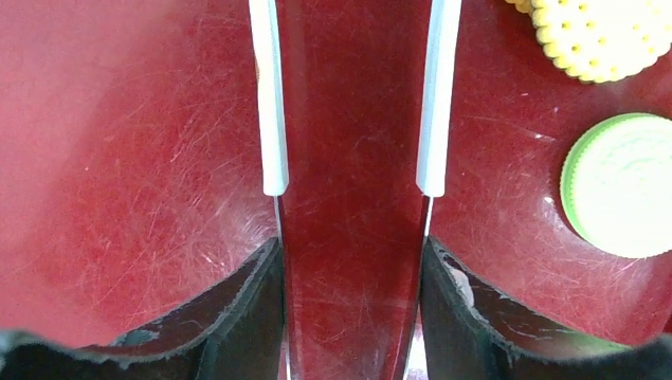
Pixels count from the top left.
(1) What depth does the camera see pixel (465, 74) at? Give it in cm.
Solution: 14.4 cm.
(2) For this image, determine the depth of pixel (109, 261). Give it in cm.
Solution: 16.3 cm.
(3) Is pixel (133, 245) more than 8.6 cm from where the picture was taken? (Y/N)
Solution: Y.
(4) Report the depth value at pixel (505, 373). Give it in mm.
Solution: 59 mm.
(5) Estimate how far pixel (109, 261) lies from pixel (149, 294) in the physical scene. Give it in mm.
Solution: 18 mm.
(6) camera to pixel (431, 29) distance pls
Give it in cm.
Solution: 13.5 cm.
